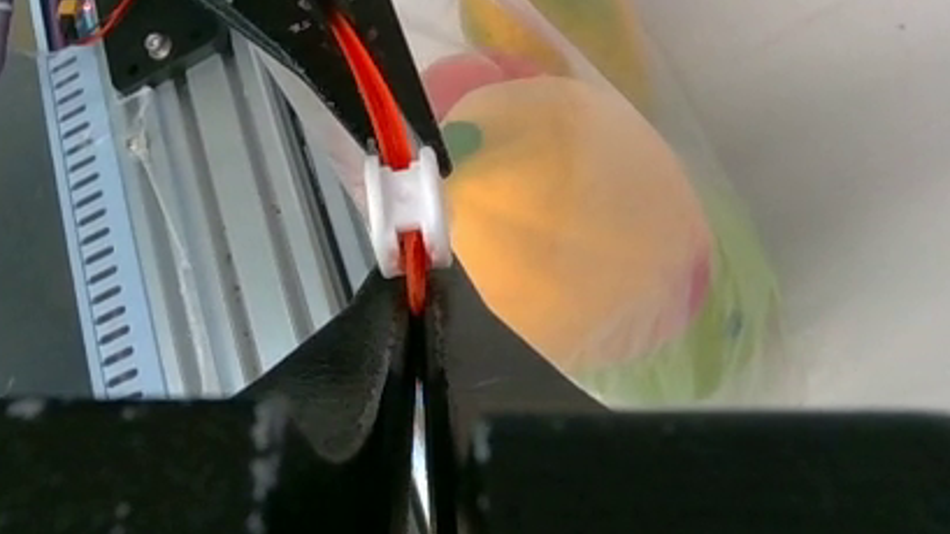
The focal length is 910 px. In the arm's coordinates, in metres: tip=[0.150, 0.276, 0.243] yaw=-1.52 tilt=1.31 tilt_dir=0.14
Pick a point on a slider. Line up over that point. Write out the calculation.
Slider: pixel (412, 210)
Where the gripper would land: (414, 265)
Gap right in the image ~ 0.006 m
Gap up in the image ~ 0.004 m
Image right, in the arm's axes = (cos(yaw), sin(yaw)) = (cos(-1.52), sin(-1.52)) = (0.051, -0.999)
Image up, in the arm's axes = (-sin(yaw), cos(yaw)) = (0.999, 0.051)
Move = gap right * image right + gap up * image up = 0.006 * (0.051, -0.999) + 0.004 * (0.999, 0.051) = (0.004, -0.006) m
Goal = tip + move = (0.150, 0.276) + (0.004, -0.006) = (0.154, 0.270) m
Distance to move = sqrt(0.004**2 + (-0.006)**2) = 0.007 m
Lined up to begin with (within 0.02 m)? 0.007 < 0.02, so yes
